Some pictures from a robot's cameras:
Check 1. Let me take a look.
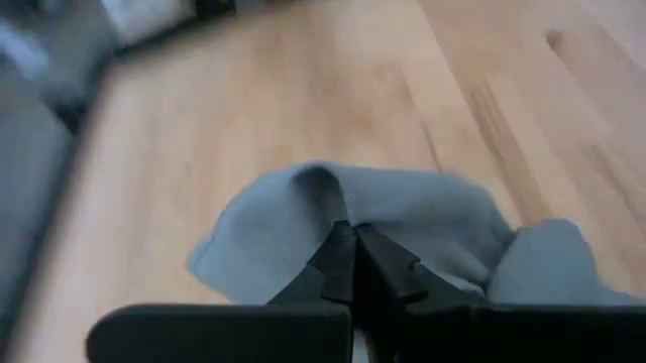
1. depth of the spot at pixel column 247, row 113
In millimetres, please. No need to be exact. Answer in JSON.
{"estimate_mm": 424}
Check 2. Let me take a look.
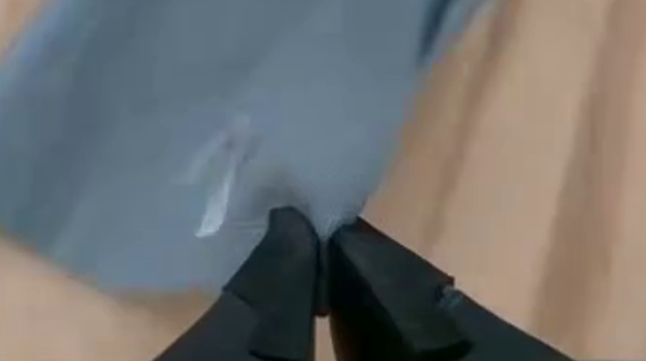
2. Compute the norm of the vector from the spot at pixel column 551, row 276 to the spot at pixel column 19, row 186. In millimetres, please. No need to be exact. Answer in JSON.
{"estimate_mm": 207}
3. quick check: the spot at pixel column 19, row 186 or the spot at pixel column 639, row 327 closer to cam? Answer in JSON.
{"estimate": "spot at pixel column 19, row 186"}
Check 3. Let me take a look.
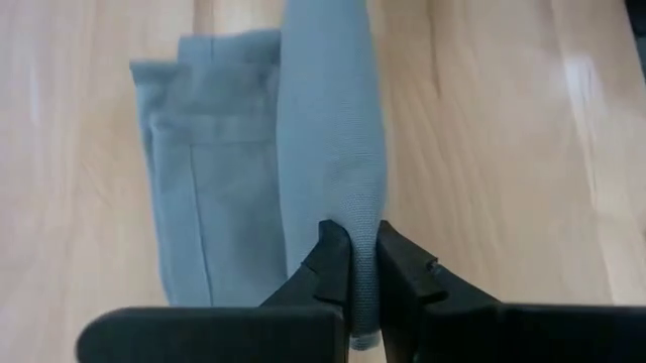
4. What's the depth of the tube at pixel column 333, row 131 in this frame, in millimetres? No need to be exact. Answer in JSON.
{"estimate_mm": 107}
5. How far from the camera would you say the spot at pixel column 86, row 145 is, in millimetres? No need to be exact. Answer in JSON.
{"estimate_mm": 143}
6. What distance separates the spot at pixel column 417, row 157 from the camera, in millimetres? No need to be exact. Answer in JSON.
{"estimate_mm": 156}
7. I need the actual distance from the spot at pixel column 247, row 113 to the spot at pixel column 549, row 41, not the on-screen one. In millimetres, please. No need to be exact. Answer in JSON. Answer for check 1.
{"estimate_mm": 341}
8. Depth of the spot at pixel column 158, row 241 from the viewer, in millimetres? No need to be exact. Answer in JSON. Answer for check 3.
{"estimate_mm": 135}
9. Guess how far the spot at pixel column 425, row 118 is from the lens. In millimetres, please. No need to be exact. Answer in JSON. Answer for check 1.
{"estimate_mm": 326}
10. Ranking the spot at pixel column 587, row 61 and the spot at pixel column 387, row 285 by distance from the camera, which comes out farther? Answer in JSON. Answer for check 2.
{"estimate": "spot at pixel column 587, row 61"}
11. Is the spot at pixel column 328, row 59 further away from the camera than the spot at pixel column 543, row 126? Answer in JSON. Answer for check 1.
{"estimate": true}
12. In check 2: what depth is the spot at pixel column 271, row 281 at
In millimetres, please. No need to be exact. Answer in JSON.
{"estimate_mm": 76}
